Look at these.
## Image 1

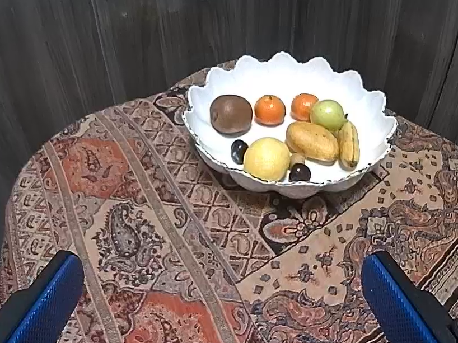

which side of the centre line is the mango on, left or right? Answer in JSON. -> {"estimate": "right"}
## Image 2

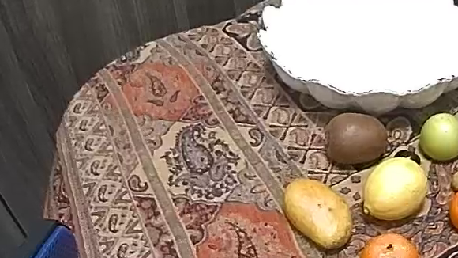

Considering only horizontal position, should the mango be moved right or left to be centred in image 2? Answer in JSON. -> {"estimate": "left"}
